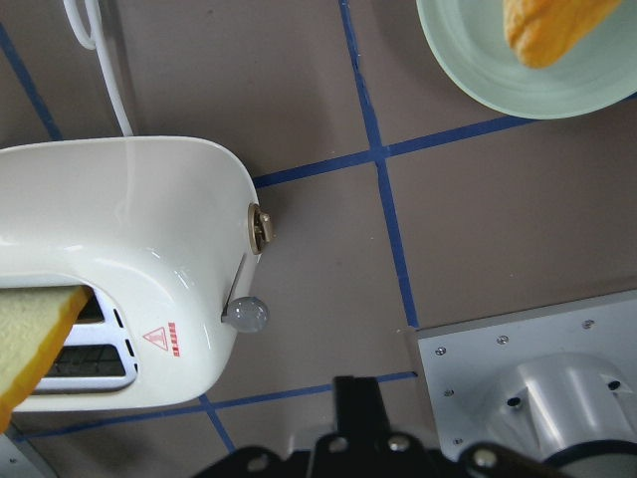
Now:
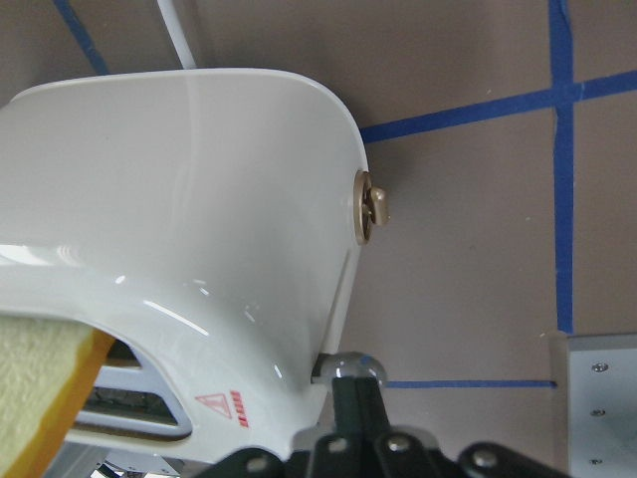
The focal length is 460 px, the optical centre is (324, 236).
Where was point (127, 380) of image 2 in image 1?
[91, 335]
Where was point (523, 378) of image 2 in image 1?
[391, 371]
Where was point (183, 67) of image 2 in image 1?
[124, 135]
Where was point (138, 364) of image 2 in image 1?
[102, 318]
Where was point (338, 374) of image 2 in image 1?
[238, 314]
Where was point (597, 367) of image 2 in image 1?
[439, 351]
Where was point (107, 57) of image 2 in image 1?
[63, 128]
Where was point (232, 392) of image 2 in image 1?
[169, 324]
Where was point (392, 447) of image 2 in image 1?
on the gripper
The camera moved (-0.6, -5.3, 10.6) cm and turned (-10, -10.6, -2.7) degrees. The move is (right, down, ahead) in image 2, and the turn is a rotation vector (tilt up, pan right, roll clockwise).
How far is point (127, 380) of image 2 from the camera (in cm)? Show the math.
Match in image 1: (91, 335)
Lens distortion: small
With the camera's turn undone = (91, 335) rotated by (10, 10.6, 2.7) degrees = (191, 241)
Shift in y = 241 - 380 = -139 px
Pixels from centre = 241 - 236 = 5 px
Depth = (focal length * move down - pixels from centre * move ahead) / shift = (460 * (-5.3) - 5 * 10.6) / (-139) = (-2438 - 53) / (-139) = -2491 / (-139) = 17.9 cm
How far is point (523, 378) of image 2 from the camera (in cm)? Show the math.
Match in image 1: (391, 371)
Lens distortion: small
With the camera's turn undone = (391, 371) rotated by (10, 10.6, 2.7) degrees = (473, 296)
Shift in y = 296 - 378 = -82 px
Pixels from centre = 296 - 236 = 60 px
Depth = (focal length * move down - pixels from centre * move ahead) / shift = (460 * (-5.3) - 60 * 10.6) / (-82) = (-2438 - 636) / (-82) = -3074 / (-82) = 37.5 cm
